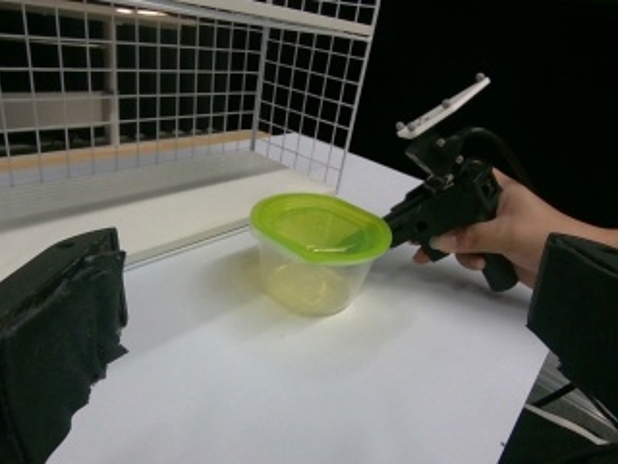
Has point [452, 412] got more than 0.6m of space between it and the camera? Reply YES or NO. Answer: NO.
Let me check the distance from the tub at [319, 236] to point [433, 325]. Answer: About 0.116m.
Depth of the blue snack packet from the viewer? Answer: I can't find the blue snack packet in this picture.
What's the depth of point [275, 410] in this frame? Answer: About 0.234m.
